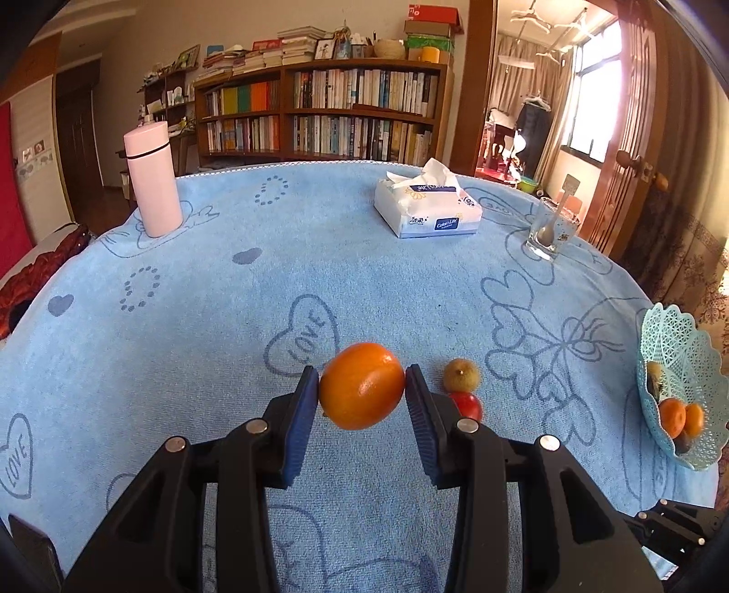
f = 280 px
In reality, the orange at [363, 382] is 4 cm wide.
Between the pink flask at [148, 143] and the orange at [363, 382], the more distant from the lens is the pink flask.
Comparing the blue cloth at [148, 340] with the tissue pack at [416, 210], the object at greater depth is the tissue pack.
